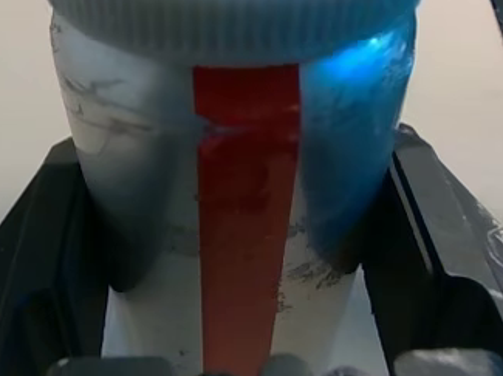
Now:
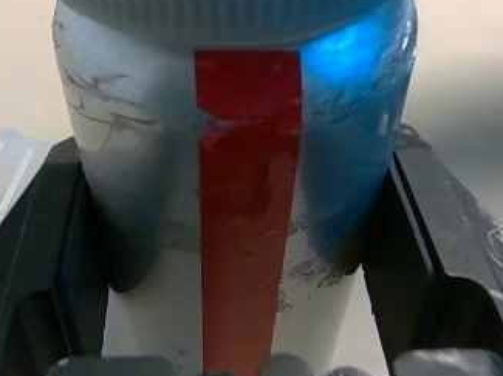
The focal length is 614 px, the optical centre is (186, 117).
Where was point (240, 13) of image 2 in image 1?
moved
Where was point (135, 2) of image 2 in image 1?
moved
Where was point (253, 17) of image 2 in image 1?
moved
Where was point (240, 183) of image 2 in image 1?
moved
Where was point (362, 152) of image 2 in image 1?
on the gripper
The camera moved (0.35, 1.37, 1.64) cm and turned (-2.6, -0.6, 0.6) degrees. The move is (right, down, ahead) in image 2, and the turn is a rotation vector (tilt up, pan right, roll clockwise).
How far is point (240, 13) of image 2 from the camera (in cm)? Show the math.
Match in image 1: it moved, so can't triangulate
Estimated depth ~ 6.4 cm
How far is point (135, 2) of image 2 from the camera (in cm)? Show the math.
Match in image 1: it moved, so can't triangulate
Estimated depth ~ 6.6 cm
